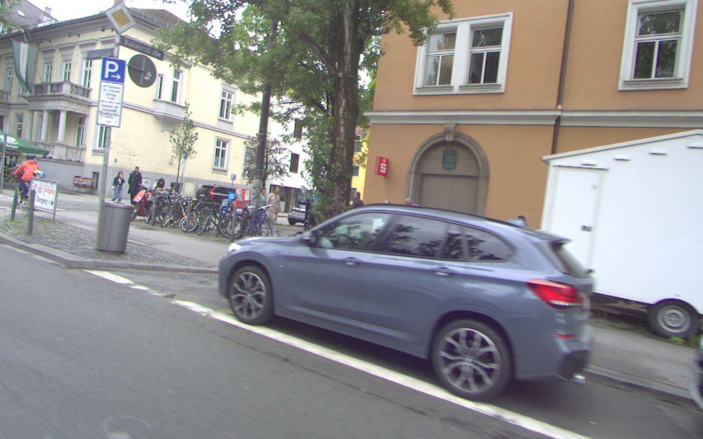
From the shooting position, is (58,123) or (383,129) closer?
(383,129)

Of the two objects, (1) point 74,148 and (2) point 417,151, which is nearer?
(2) point 417,151

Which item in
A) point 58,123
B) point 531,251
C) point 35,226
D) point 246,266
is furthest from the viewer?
point 58,123

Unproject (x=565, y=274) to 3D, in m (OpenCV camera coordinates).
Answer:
(1.82, 0.45, 3.78)

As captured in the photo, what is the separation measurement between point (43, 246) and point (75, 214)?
7757 millimetres

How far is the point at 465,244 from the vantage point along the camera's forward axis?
13.7ft

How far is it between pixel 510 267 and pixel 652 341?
4330mm

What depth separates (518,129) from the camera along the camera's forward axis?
14623mm

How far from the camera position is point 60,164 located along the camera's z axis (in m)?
28.2

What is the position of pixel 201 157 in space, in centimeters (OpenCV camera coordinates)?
(-1105, -446, 3310)

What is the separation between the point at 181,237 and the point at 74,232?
2470mm

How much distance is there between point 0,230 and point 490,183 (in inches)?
525

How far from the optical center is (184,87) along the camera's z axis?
1202 inches

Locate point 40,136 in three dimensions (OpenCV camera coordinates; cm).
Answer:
(-2306, -596, 3334)

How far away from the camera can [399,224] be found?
451 centimetres

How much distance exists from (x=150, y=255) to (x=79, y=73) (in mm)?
27871

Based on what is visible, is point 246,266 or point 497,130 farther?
point 497,130

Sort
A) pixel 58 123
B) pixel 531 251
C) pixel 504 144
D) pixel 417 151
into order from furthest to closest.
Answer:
1. pixel 58 123
2. pixel 417 151
3. pixel 504 144
4. pixel 531 251

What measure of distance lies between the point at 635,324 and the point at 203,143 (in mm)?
30835

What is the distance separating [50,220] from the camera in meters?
12.1

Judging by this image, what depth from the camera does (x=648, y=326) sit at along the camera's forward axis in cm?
749

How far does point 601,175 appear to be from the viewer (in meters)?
7.37

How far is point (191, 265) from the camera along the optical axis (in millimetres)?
8236
